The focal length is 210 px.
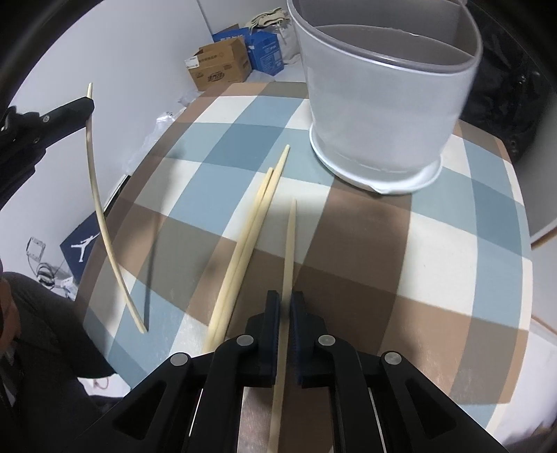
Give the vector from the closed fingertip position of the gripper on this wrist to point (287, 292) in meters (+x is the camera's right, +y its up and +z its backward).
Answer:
(0.001, 0.005, -0.001)

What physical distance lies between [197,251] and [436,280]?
0.171 metres

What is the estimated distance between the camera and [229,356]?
6.8cm

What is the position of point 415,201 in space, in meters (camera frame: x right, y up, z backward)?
(0.099, 0.030, -0.139)

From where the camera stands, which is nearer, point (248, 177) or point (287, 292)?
point (287, 292)

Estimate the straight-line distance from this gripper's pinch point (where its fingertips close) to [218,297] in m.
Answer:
0.045

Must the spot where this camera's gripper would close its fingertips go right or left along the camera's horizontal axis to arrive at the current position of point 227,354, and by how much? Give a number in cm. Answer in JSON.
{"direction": "left", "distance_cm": 2.2}

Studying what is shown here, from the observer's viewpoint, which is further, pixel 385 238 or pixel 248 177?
pixel 248 177

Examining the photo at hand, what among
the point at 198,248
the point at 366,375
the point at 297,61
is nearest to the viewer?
the point at 366,375

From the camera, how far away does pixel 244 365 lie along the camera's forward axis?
68mm

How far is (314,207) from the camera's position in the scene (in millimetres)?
151

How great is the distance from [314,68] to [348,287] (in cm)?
12.5

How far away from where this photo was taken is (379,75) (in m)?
0.060

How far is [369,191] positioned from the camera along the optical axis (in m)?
0.148

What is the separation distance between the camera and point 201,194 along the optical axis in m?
0.173

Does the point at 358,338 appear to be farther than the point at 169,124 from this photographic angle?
No

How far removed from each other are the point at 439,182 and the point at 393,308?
0.373ft

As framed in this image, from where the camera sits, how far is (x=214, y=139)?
0.202 metres

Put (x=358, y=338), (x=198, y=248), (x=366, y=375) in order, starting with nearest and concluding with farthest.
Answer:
(x=366, y=375) < (x=358, y=338) < (x=198, y=248)

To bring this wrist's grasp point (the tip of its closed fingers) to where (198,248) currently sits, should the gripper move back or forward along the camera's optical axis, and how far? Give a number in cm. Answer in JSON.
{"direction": "forward", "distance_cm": 2.4}

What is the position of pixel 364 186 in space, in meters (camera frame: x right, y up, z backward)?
(0.056, 0.038, -0.139)

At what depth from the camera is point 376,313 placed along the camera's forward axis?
4.55 inches

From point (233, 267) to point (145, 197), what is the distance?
13.6cm

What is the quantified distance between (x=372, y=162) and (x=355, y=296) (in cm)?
8.1

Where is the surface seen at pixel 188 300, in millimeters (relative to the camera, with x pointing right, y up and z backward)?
(-68, -42, -138)

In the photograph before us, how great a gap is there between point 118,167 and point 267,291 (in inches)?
39.25

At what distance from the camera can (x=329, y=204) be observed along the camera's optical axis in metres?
0.150
